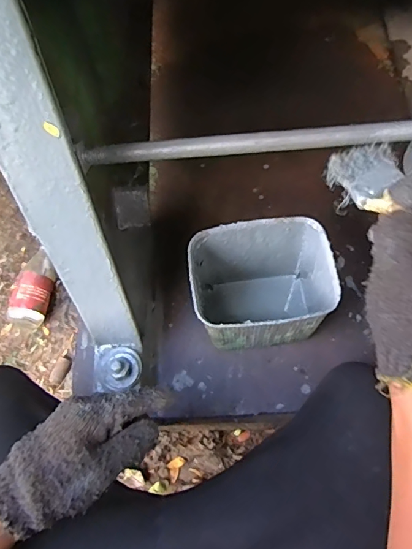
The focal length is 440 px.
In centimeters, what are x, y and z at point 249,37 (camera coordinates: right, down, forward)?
(9.3, -50.2, 93.1)

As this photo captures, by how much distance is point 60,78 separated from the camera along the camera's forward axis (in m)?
0.468

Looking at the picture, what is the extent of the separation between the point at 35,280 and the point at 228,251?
466mm

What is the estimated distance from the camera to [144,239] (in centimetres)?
65.9

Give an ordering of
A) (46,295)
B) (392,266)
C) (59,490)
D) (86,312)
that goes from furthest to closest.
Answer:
1. (46,295)
2. (86,312)
3. (59,490)
4. (392,266)

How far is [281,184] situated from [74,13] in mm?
368

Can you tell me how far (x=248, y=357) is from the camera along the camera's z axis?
0.607m

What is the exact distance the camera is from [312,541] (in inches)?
15.16

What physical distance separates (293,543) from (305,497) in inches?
1.52

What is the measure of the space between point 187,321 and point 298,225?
21.9cm

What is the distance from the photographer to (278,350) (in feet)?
1.983

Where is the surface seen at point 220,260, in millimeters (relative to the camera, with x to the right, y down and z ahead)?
(18, -18, 556)

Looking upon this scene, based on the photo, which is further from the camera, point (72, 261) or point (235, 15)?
point (235, 15)

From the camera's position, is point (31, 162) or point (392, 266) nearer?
point (392, 266)

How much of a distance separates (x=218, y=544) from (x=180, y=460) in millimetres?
350

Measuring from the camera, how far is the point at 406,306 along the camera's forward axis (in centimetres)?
29.6

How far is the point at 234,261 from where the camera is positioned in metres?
0.568

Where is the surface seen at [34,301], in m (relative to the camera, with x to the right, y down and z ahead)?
(-0.321, 0.050, 0.820)

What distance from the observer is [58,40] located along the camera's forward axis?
1.537 feet

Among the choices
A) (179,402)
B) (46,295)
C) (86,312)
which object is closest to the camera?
(86,312)

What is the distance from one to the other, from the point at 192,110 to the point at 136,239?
19.56 inches

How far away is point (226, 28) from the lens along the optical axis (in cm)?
91.3
